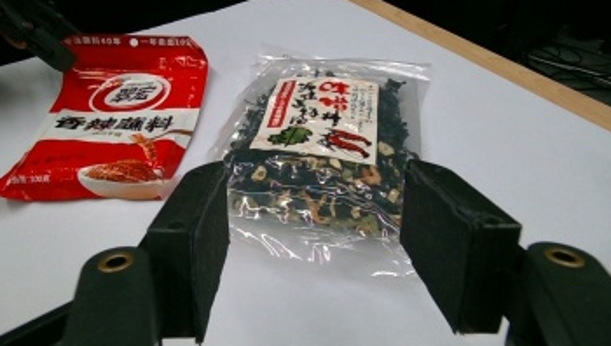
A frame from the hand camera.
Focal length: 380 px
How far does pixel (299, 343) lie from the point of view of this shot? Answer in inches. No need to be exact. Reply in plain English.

Somewhere near 9 in.

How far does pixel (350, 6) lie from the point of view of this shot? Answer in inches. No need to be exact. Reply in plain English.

Somewhere near 22 in.

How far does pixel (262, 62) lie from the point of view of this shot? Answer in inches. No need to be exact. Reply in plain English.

Somewhere near 17 in.

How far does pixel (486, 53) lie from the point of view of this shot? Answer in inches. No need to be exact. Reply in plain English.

Somewhere near 20 in.

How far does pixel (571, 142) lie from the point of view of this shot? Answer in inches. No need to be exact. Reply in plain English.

Somewhere near 14 in.

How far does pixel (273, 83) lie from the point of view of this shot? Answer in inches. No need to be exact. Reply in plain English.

Somewhere near 15 in.

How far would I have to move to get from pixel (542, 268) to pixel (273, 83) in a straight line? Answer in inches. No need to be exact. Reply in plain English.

Just about 14 in.

